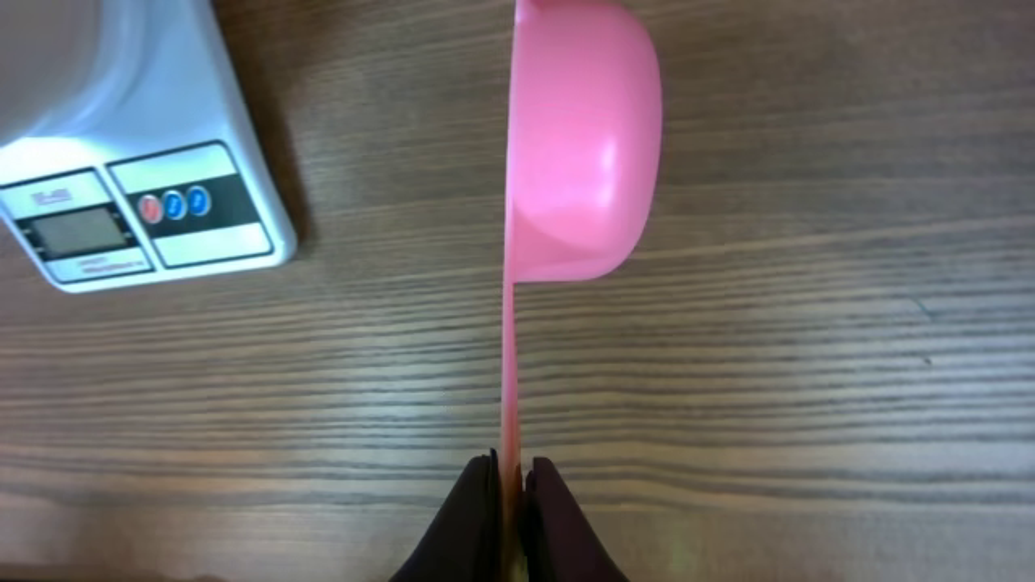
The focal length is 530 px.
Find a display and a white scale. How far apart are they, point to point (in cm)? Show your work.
Display: at (73, 233), depth ≈ 26.2 cm
White scale: at (141, 204), depth ≈ 24.6 cm
Offset in the image plane ≈ 4.8 cm
Depth offset = 26.2 - 24.6 = 1.6 cm
Distance = √(offset in the image plane² + depth offset²) = √(4.8² + 1.6²) = 5.1 cm
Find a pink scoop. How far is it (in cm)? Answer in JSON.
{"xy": [584, 147], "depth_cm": 10.6}
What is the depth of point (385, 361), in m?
0.278
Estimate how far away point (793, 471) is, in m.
0.257
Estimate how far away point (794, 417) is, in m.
0.245
